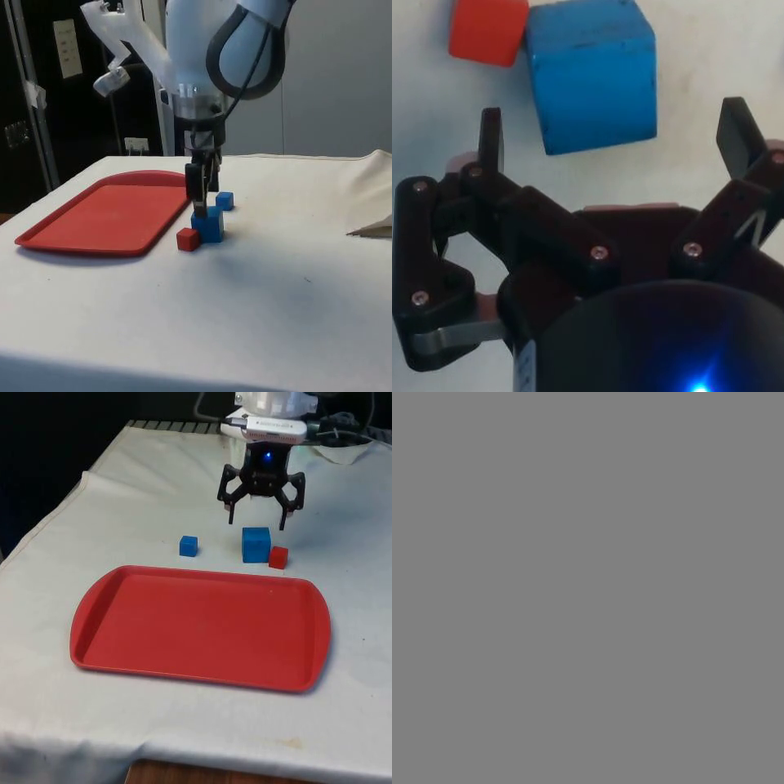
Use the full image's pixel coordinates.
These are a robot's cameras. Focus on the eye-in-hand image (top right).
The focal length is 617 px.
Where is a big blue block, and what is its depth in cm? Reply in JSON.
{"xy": [592, 69], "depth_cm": 25.0}
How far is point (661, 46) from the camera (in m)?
0.30
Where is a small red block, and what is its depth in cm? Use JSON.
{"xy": [489, 17], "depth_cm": 25.4}
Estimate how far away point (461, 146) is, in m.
0.33
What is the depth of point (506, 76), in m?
0.30
